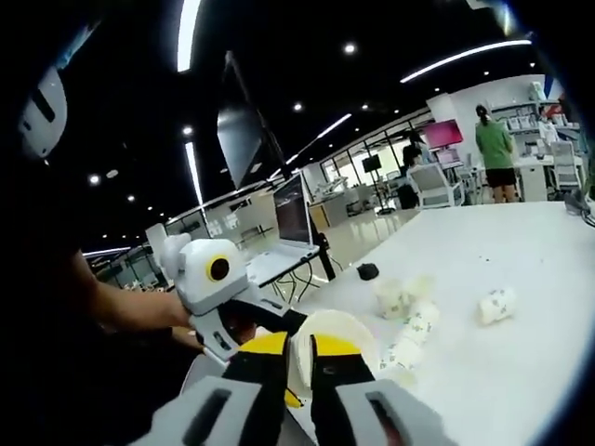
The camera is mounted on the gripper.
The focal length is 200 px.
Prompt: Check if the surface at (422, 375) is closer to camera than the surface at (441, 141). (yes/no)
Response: Yes

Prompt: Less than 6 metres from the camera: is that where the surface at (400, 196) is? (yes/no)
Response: Yes

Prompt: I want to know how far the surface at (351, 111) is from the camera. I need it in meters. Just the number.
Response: 3.51

